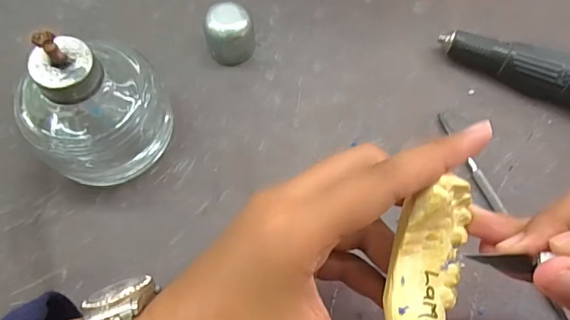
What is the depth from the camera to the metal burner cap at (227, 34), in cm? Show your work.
Opposite edges: (228, 1), (229, 66)
Real size across the line of sight ~ 4.0 cm
Apparent size = sqrt((229 - 228)**2 + (66 - 1)**2) = 65 px
Focal length ~ 440 px
Depth = focal length * real size / apparent size = 440 * 4.0 / 65 = 27.1 cm
